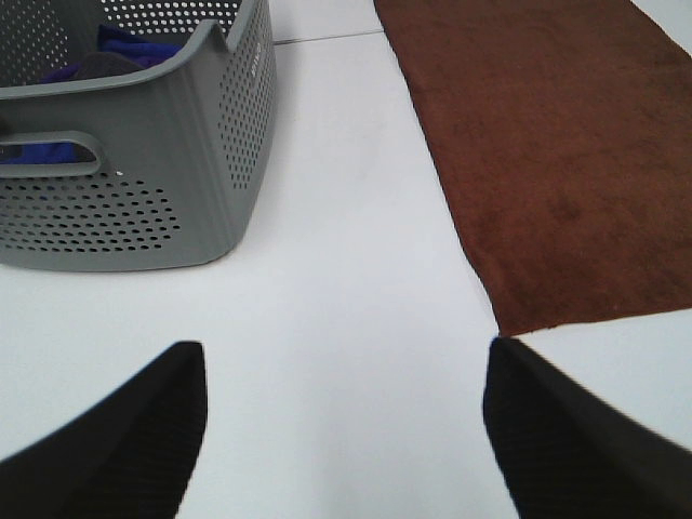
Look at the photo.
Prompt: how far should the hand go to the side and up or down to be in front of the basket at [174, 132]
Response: To line the gripper up with the basket at [174, 132], it should move 0.10 m to the left and 0.01 m up.

